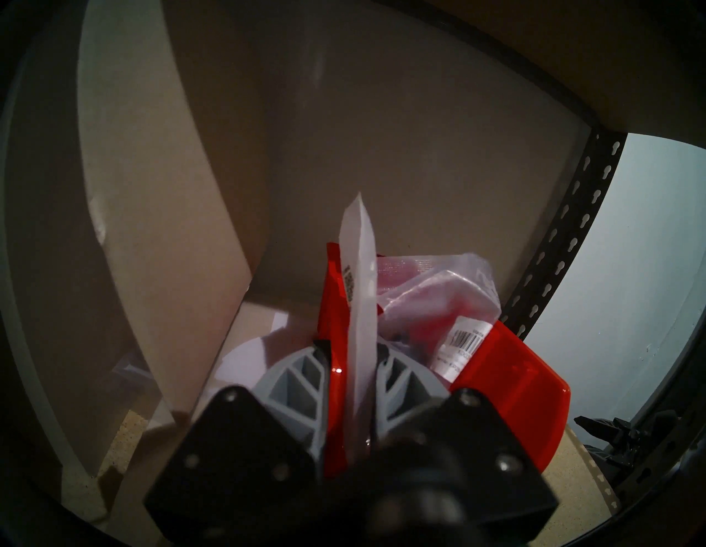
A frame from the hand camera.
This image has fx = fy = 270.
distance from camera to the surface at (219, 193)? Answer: 0.133m.
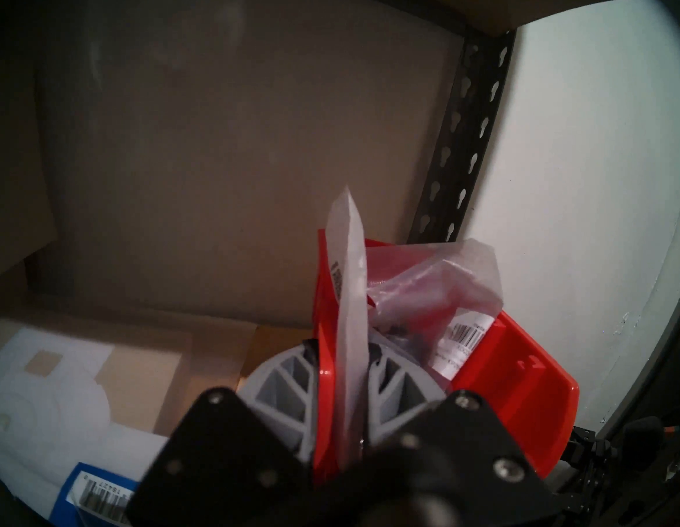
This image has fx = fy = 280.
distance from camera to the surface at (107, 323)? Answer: 0.195m.
